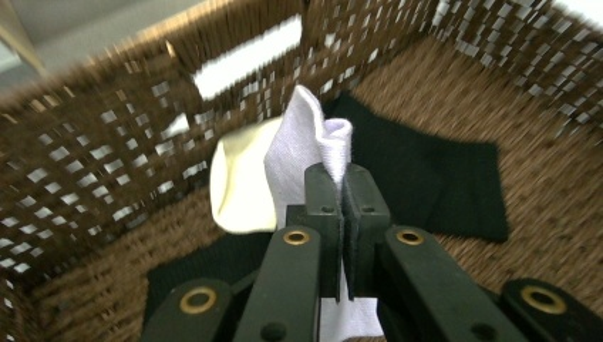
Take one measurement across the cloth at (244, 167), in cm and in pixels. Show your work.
Actual span: about 7.2 cm
Edge pixels: (241, 233), (246, 128)
Span in the image = sqrt((246 - 241)^2 + (233 - 128)^2) = 105 px
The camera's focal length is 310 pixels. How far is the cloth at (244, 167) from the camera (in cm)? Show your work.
Depth = focal length * actual span / span in the image = 310 * 7.2 / 105 = 21.3 cm
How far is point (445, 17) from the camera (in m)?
0.27
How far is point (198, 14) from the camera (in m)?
0.15
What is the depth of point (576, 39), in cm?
20.6
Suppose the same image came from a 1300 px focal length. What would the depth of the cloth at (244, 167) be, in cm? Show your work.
Depth = focal length * actual span / span in the image = 1300 * 7.2 / 105 = 89.1 cm
